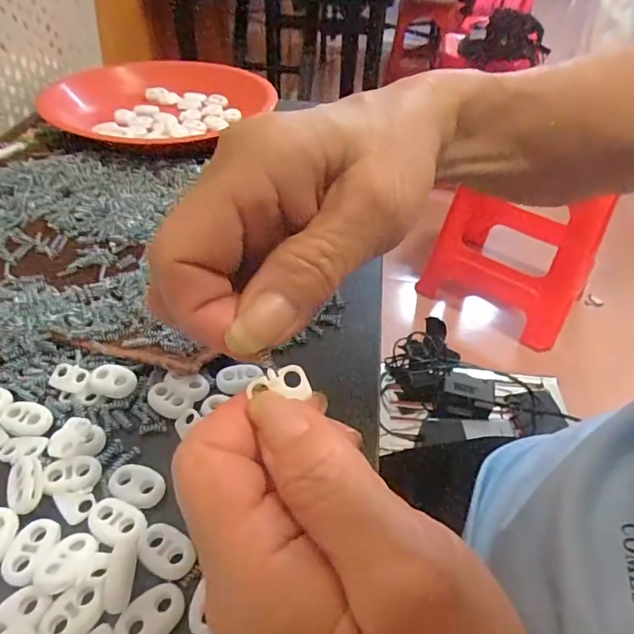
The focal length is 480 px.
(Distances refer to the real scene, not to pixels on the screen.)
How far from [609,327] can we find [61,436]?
1.624 metres

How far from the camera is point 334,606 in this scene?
0.335 ft

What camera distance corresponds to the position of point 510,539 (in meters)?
0.249

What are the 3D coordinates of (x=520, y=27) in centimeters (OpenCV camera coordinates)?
(71.1, -101.3, 167.3)

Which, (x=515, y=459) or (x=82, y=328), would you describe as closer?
(x=82, y=328)

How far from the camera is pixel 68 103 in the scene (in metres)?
0.404

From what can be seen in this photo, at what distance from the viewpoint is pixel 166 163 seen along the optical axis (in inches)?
14.62

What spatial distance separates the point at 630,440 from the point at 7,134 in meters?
0.501

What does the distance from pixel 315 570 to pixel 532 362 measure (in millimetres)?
1560

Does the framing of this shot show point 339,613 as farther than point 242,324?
No

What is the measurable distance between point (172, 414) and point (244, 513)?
0.370 ft

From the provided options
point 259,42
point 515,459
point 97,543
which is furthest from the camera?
point 259,42

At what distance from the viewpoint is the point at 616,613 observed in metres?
0.198

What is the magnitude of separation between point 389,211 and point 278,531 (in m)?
0.094

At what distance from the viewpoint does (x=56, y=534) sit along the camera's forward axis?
176 millimetres

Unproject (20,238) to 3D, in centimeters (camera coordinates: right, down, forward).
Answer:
(-18.6, -4.9, 30.0)

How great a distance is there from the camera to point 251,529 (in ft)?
0.368

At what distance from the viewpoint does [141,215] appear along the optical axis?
1.045 feet

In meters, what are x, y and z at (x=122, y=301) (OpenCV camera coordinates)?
(-0.107, -0.009, 0.263)

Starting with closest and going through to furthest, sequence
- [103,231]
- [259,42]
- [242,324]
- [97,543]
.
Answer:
[242,324], [97,543], [103,231], [259,42]

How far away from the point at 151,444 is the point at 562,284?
49.39 inches

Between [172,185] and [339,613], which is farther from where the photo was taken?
[172,185]

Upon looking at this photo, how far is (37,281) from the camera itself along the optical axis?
0.276 metres
